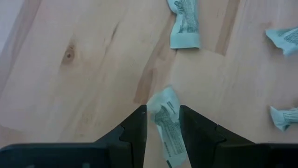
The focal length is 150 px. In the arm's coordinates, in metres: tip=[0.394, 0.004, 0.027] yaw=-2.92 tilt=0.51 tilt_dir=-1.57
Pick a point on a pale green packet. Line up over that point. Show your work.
Pale green packet: at (166, 122)
Going straight down, the gripper lands at: (160, 111)
Gap right in the image ≈ 0.005 m
Gap up in the image ≈ -0.008 m
Image right, in the arm's axes = (cos(yaw), sin(yaw)) = (cos(-2.92), sin(-2.92)) = (-0.976, -0.220)
Image up, in the arm's axes = (-sin(yaw), cos(yaw)) = (0.220, -0.976)
Move = gap right * image right + gap up * image up = 0.005 * (-0.976, -0.220) + (-0.008) * (0.220, -0.976) = (-0.007, 0.007) m
Target = tip + move = (0.394, 0.004) + (-0.007, 0.007) = (0.387, 0.011) m
Length of the move = sqrt((-0.007)^2 + 0.007^2) = 0.010 m
Lined up before the move (within 0.02 m)? 0.010 < 0.02, so yes
